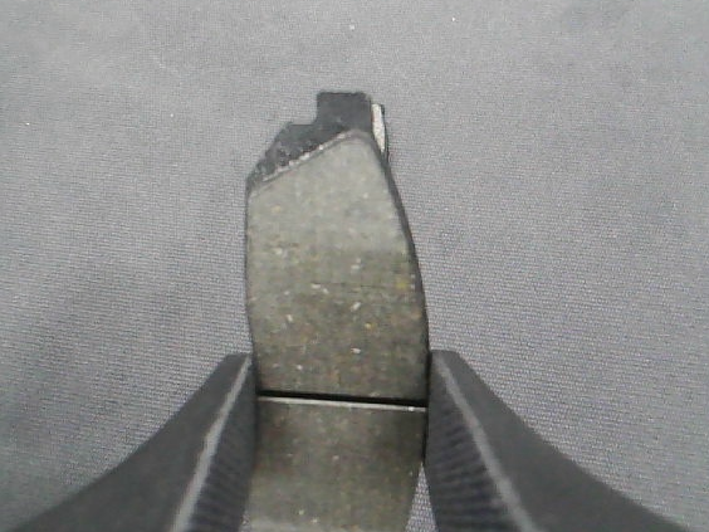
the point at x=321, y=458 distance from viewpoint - 11.8 cm
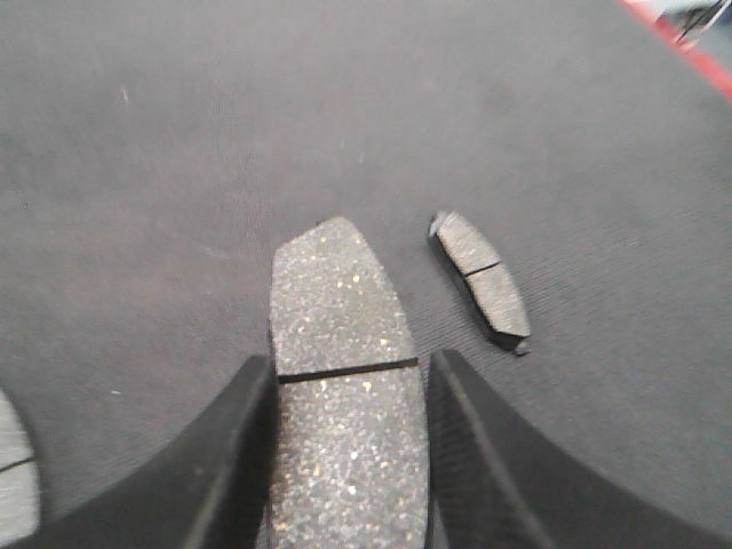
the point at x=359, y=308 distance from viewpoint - 13.4 cm
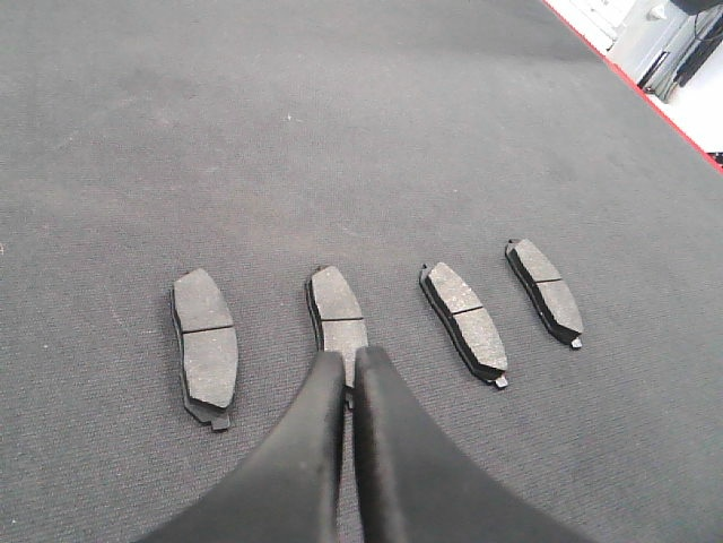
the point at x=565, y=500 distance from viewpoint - 37.1 cm
